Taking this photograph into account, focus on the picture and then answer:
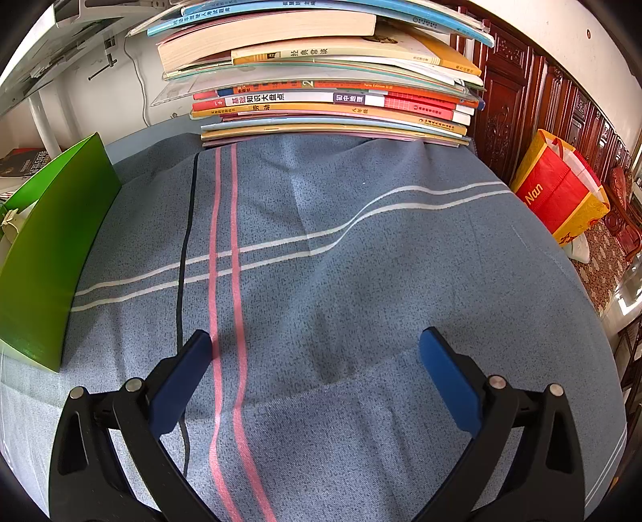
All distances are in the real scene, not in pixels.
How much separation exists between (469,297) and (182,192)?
8.53 inches

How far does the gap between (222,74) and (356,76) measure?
0.11 meters

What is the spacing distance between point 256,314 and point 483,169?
251 millimetres

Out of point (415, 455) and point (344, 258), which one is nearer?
point (415, 455)

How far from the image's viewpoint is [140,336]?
10.9 cm

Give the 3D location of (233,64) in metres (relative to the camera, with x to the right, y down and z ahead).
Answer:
(-0.063, -0.147, 0.133)

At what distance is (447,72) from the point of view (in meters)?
0.15

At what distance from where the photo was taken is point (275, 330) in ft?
0.37

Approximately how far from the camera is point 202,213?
6.33 inches

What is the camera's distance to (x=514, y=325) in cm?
10.9

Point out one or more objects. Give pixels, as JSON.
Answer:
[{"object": "red-and-yellow bag", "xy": [555, 193]}]

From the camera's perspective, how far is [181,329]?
4.46 inches

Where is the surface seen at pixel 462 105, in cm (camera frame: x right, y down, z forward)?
(14.6, -15.6, 18.0)

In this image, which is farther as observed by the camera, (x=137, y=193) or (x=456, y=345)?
(x=137, y=193)

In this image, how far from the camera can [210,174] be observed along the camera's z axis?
0.18 meters

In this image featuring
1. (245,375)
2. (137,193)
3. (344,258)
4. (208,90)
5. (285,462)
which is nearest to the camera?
(285,462)

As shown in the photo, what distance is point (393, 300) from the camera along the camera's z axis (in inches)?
4.66

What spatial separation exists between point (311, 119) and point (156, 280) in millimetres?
186
